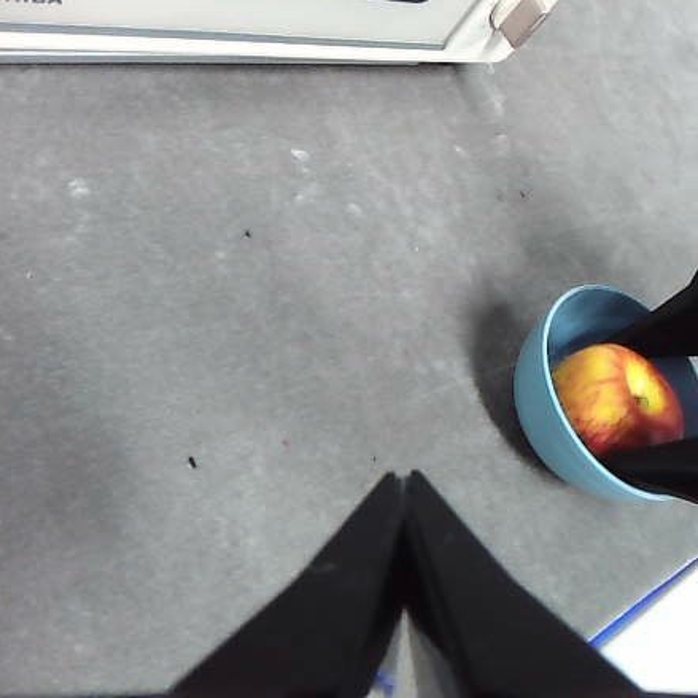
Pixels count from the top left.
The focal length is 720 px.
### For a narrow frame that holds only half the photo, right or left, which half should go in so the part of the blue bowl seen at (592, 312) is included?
right

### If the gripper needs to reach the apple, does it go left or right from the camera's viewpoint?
right

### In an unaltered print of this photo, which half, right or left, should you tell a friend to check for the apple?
right

